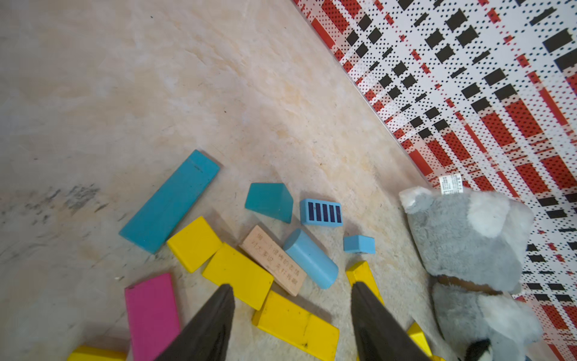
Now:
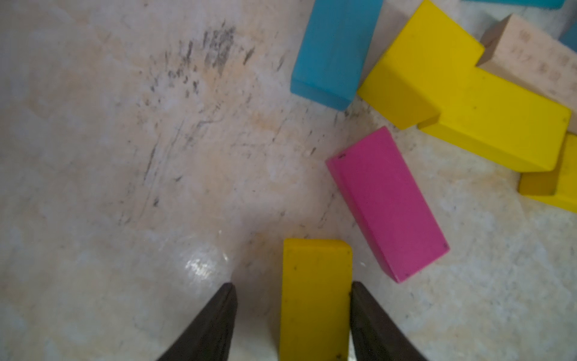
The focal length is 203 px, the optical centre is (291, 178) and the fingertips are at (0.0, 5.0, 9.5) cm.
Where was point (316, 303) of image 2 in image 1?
out of view
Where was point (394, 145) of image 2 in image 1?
[174, 284]
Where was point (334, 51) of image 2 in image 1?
[153, 224]
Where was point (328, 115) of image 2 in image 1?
[143, 256]
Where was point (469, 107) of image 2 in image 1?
[222, 268]
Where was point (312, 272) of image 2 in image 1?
out of view
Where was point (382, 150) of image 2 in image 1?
[161, 288]
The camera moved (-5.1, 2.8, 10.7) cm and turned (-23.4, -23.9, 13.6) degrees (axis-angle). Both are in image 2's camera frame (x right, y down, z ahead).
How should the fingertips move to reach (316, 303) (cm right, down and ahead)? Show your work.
Same point in image 1: out of view, so can't triangulate
Depth: about 8.4 cm
Right of the camera: about 1.0 cm
Down from the camera: about 4.9 cm
From the fingertips = (right, down, depth) - fingertips = (1.0, 4.9, 8.4) - (0.0, 5.0, 9.5) = (1.0, -0.1, -1.1) cm
If I closed now, would that point be between the fingertips? yes
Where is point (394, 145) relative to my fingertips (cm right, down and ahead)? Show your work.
Same point in image 1: (174, 284)
Lens distortion: small
Corrected for the turn = (174, 284) rotated by (23.4, 23.9, -13.6) degrees = (289, 197)
Parallax in x = 289 - 394 = -105 px
Pixels from centre = 289 - 291 = -2 px
Depth = (focal length * move right - pixels from centre * move ahead) / parallax = (203 * (-5.1) - (-2) * 10.7) / (-105) = (-1035.3 - (-21.4)) / (-105) = -1013.9 / (-105) = 9.7 cm
Right of the camera = (x - centre x) * depth / focal length = (394 - 291) * 9.7 / 203 = 4.9 cm
Down from the camera = (y - centre y) * depth / focal length = (145 - 178) * 9.7 / 203 = -1.6 cm
From the fingertips = (right, down, depth) - fingertips = (4.9, -1.6, 9.7) - (0.0, 5.0, 9.5) = (4.9, -6.6, 0.2) cm
If I closed now, would that point be between the fingertips? no
